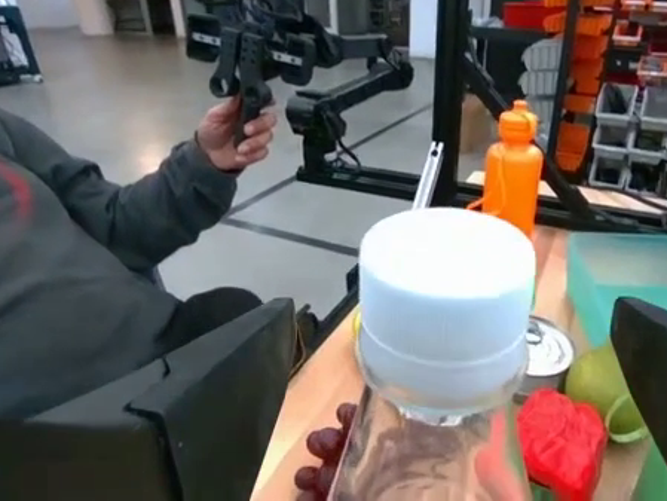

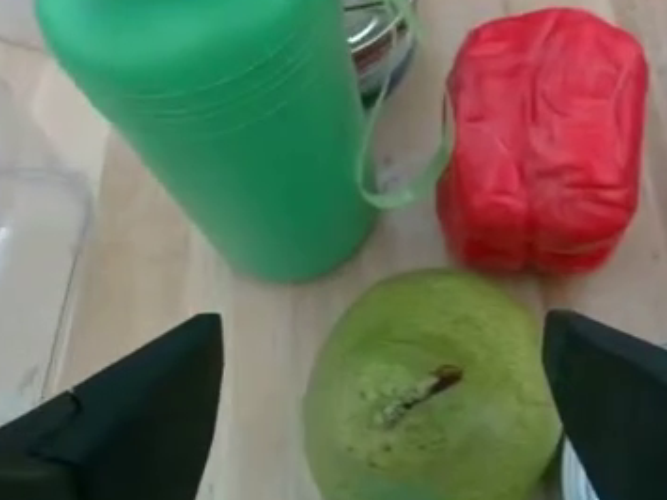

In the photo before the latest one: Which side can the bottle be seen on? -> right
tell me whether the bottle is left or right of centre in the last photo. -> left
